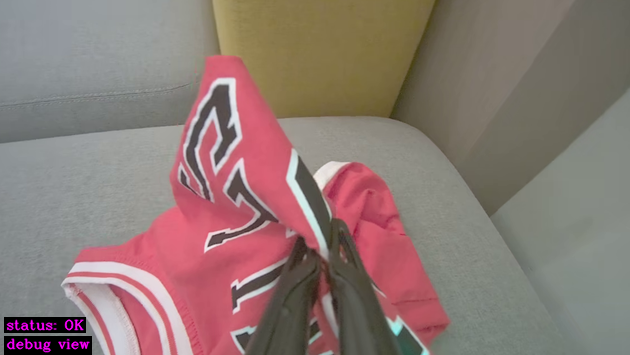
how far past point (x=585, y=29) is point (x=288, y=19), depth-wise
0.105 meters

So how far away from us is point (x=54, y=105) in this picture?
0.423 meters

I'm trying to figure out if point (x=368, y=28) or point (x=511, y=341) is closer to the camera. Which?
Point (x=511, y=341)

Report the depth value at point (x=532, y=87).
0.319 meters

